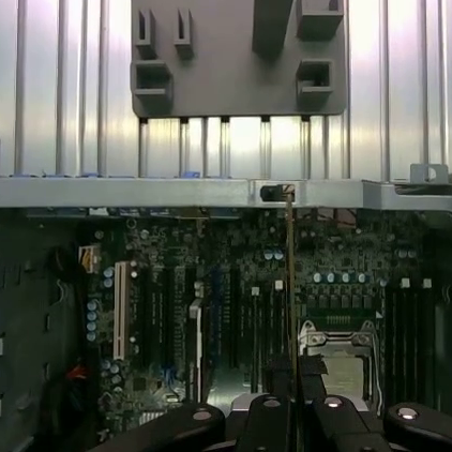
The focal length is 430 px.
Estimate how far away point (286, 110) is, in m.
0.412
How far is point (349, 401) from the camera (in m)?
0.119
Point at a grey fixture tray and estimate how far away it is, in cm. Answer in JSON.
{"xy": [236, 34], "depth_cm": 41.1}
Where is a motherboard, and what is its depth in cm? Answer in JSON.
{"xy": [174, 302], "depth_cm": 38.7}
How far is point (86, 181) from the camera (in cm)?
24.0
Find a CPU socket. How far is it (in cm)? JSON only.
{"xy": [339, 361], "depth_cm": 38.5}
